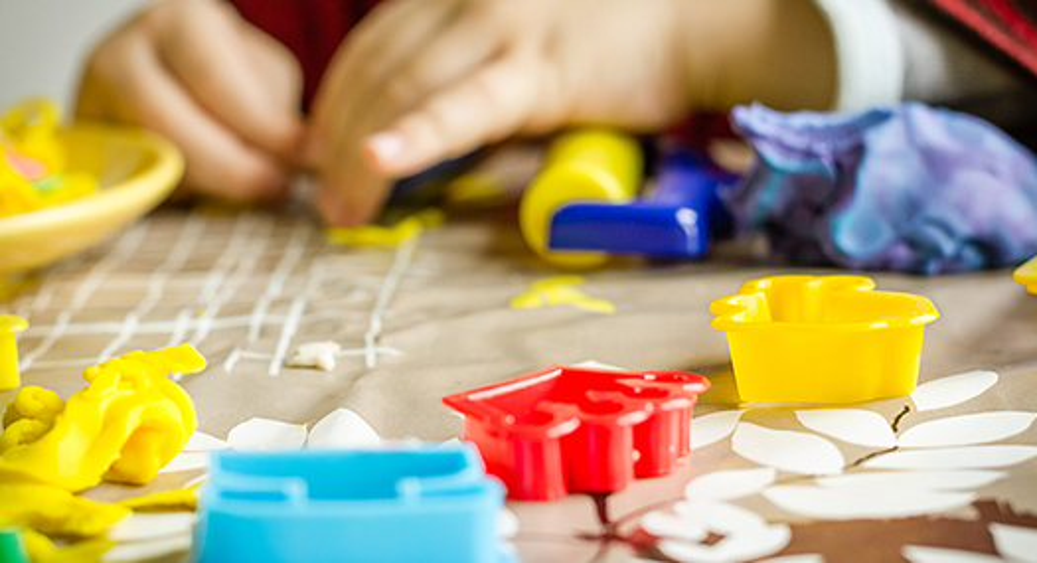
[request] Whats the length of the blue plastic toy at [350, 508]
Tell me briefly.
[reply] around 4.9 centimetres
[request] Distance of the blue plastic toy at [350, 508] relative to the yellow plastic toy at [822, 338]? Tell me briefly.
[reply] It's about 11.8 centimetres.
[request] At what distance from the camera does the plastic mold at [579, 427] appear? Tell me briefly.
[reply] About 27.2 centimetres from the camera.
